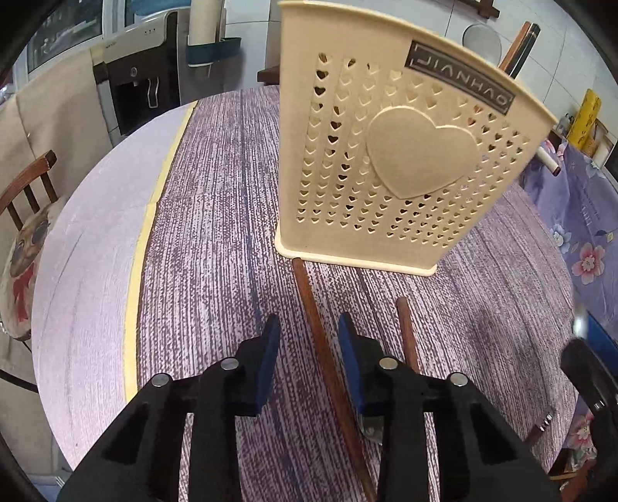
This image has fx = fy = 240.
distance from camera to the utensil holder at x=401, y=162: 97 mm
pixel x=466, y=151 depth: 84 mm
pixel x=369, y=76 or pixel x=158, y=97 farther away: Pixel x=158, y=97
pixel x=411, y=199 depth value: 117 mm
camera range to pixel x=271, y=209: 195 mm
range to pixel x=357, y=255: 166 mm
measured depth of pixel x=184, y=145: 246 mm
